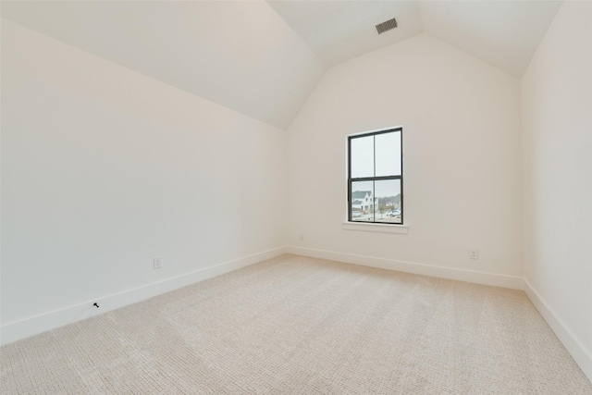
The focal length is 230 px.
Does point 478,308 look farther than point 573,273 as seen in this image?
Yes

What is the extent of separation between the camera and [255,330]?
5.95 ft

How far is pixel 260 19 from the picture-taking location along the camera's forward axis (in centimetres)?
267

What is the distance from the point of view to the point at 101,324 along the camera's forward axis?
192 centimetres

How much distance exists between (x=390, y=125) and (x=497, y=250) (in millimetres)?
1969

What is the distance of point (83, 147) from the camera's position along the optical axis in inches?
80.1

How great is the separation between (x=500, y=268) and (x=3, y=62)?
482 cm

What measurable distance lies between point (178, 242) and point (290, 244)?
2072 millimetres

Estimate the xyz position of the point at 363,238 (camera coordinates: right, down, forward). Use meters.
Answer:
(1.01, 0.61, 3.52)

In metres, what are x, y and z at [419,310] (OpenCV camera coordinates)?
(1.11, 1.02, 2.11)

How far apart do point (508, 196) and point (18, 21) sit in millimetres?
4637

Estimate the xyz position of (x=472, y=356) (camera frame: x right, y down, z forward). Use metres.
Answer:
(1.12, 1.02, 1.49)

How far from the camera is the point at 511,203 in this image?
2570 millimetres

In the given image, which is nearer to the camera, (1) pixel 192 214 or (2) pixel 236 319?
(2) pixel 236 319

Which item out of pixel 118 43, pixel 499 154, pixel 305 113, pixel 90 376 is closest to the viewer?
pixel 90 376

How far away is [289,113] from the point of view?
162 inches

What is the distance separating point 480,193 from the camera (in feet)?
8.90

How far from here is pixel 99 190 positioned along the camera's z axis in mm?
2119

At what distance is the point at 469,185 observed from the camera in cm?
278

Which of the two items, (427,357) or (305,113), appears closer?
(427,357)

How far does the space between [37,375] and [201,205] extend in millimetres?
1871

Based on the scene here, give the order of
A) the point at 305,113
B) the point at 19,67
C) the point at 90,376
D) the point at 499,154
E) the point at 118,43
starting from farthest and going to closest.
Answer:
the point at 305,113 → the point at 499,154 → the point at 118,43 → the point at 19,67 → the point at 90,376

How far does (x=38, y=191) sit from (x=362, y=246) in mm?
3541
